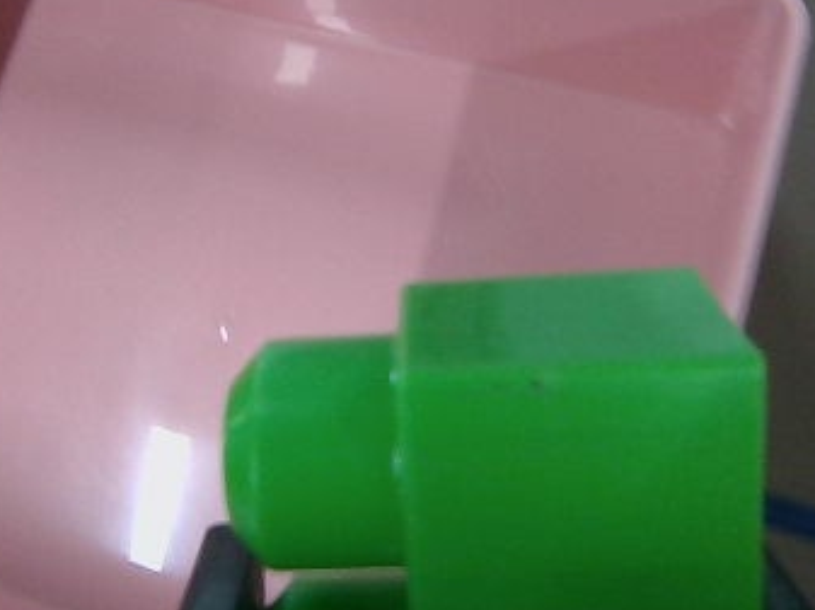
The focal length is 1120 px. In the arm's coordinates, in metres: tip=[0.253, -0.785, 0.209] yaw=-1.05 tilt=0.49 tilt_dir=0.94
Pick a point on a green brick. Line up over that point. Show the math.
Green brick: pixel (559, 511)
Going straight down, the gripper lands at: (578, 565)
Gap right in the picture ≈ 0.017 m
Gap up in the picture ≈ 0.007 m
Picture right, in the arm's axes = (cos(yaw), sin(yaw)) = (cos(-1.05), sin(-1.05)) = (0.498, -0.867)
Picture up, in the arm's axes = (-sin(yaw), cos(yaw)) = (0.867, 0.498)
Move = gap right * picture right + gap up * picture up = 0.017 * (0.498, -0.867) + 0.007 * (0.867, 0.498) = (0.015, -0.011) m
Goal = tip + move = (0.253, -0.785) + (0.015, -0.011) = (0.268, -0.796) m
Distance to move = sqrt(0.015^2 + (-0.011)^2) = 0.019 m
Lined up before moving (within 0.02 m)? 0.019 < 0.02, so yes
